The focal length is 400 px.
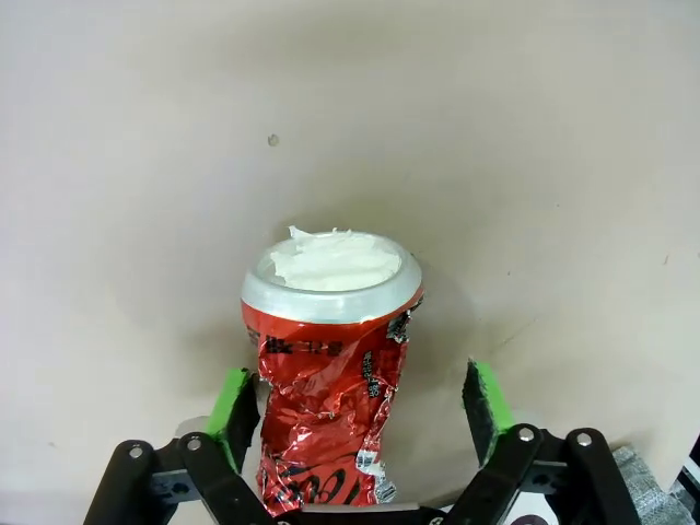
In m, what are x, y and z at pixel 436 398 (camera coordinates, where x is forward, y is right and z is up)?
(0.166, 0.038, -0.057)

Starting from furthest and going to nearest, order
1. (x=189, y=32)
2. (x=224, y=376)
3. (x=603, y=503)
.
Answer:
1. (x=224, y=376)
2. (x=189, y=32)
3. (x=603, y=503)

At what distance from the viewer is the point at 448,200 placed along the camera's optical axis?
0.134 meters

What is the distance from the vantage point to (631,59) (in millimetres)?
119

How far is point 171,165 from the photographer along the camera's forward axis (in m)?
0.120

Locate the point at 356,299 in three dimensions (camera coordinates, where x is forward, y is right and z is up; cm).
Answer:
(9.9, 0.2, -0.7)

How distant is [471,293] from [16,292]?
192 mm

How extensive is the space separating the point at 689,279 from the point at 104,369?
0.300 m

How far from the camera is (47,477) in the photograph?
16.8cm

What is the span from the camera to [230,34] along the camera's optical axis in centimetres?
10.7

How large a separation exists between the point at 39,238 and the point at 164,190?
6.1 centimetres

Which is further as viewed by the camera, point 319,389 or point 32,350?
point 32,350

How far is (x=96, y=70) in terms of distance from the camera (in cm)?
10.4

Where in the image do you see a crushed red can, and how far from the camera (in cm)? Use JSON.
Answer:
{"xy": [329, 362], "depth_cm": 10.7}

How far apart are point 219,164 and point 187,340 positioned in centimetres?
6.9

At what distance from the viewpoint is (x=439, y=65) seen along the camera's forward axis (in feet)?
0.384

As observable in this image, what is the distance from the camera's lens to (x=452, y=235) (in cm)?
13.9

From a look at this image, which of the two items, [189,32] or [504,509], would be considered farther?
[189,32]
